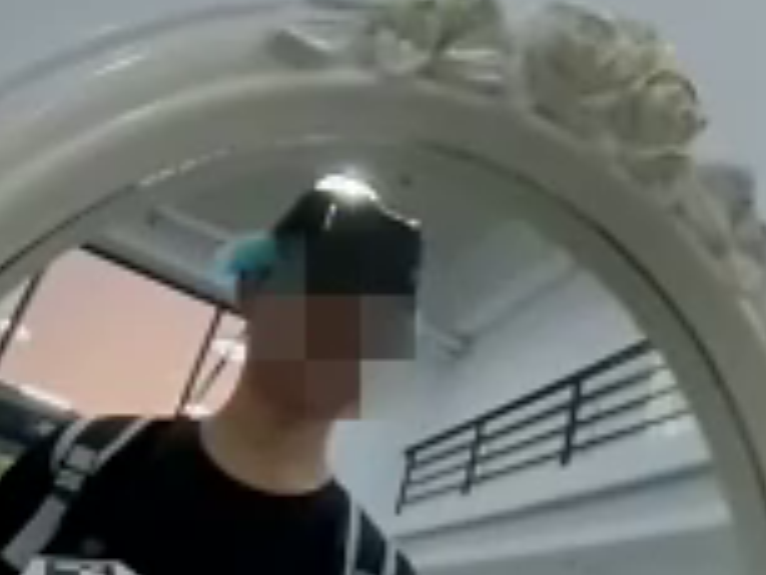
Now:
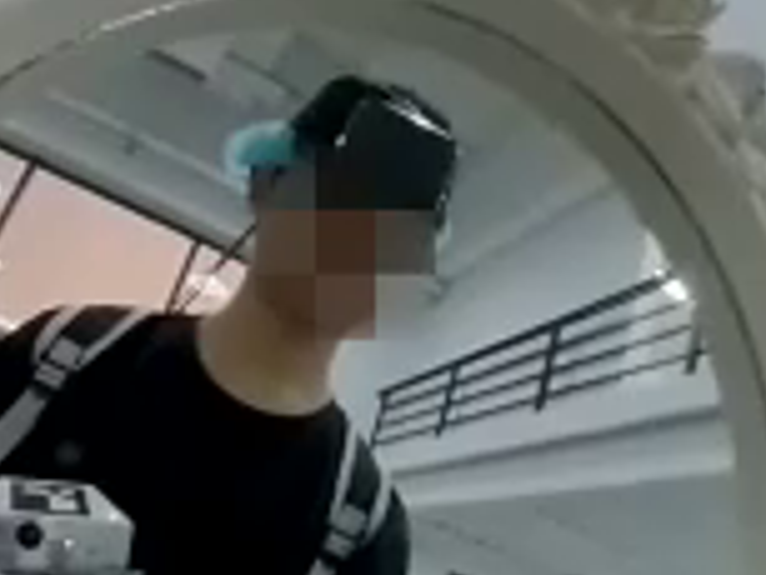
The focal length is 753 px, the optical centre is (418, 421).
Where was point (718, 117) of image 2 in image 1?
[705, 230]
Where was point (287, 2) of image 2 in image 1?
[281, 153]
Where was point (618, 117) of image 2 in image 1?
[607, 231]
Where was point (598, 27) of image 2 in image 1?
[583, 152]
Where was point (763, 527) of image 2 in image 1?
out of view
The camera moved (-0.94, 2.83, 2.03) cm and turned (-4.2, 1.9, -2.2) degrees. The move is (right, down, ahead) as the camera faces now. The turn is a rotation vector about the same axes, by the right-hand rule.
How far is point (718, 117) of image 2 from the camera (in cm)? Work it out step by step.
In image 1: (705, 230)
Lens distortion: too large to triangulate
Estimated depth: about 33.6 cm
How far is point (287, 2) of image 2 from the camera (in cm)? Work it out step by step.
In image 1: (281, 153)
Lens distortion: too large to triangulate
Estimated depth: about 27.5 cm
